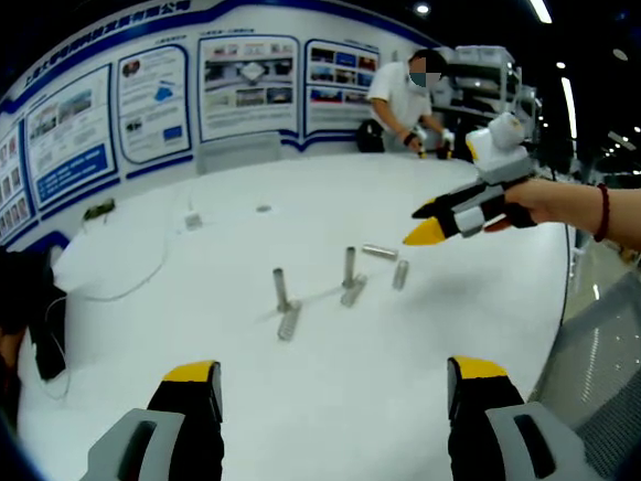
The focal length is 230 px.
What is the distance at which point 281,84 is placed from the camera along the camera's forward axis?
73.75 inches

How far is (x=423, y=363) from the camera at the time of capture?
0.199 m

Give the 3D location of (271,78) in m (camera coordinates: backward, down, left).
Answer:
(-1.799, -1.535, 0.472)

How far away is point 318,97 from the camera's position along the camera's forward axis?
6.915ft

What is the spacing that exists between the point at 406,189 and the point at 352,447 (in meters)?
0.708

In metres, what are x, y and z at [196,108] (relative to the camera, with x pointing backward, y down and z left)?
(-1.621, -1.177, 1.099)

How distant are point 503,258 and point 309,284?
38.2 cm

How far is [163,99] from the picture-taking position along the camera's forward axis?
1413 millimetres

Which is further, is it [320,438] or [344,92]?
[344,92]

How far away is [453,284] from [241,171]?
3.031 ft

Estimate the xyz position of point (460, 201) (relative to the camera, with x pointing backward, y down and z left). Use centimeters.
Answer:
(-27.0, -5.5, -18.6)

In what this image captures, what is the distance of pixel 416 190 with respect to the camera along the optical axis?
0.703 meters

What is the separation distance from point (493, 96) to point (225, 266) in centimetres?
421.7

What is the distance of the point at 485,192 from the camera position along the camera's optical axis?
20.8 centimetres

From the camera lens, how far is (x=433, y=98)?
6.767 feet

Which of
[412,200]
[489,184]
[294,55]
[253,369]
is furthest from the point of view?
[294,55]

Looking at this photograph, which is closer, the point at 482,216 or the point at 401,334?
the point at 482,216

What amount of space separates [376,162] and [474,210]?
948 millimetres

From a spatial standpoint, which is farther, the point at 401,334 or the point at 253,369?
the point at 401,334

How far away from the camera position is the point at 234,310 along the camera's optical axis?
272 mm

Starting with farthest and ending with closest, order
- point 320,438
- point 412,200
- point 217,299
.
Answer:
point 412,200 → point 217,299 → point 320,438

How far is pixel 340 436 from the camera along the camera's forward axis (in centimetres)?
14.2

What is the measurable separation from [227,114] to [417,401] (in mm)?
2287
